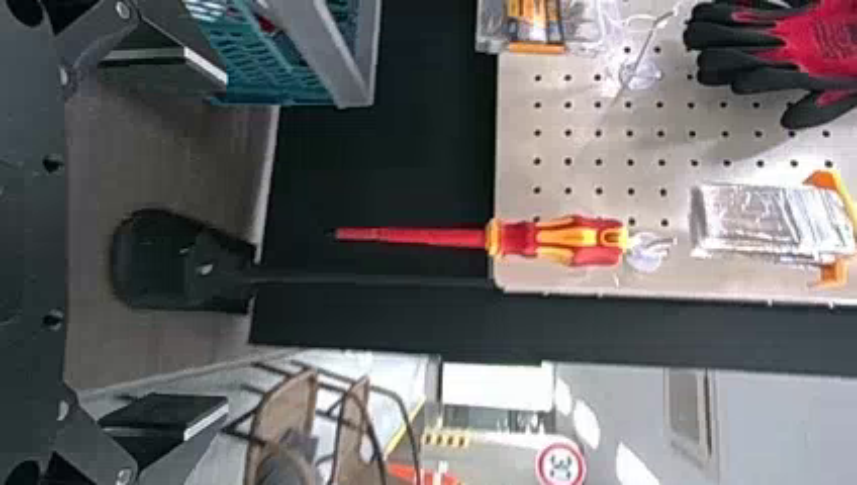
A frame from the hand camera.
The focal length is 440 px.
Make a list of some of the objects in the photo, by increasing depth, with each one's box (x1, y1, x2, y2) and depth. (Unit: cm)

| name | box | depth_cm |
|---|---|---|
| clear plastic package | [691, 184, 857, 267] | 29.2 |
| orange packaged tool | [507, 0, 566, 55] | 34.1 |
| red black glove | [685, 0, 857, 127] | 34.3 |
| teal plastic crate | [184, 0, 358, 105] | 36.1 |
| white pegboard | [493, 2, 857, 305] | 42.6 |
| brown chair | [245, 370, 319, 485] | 133.7 |

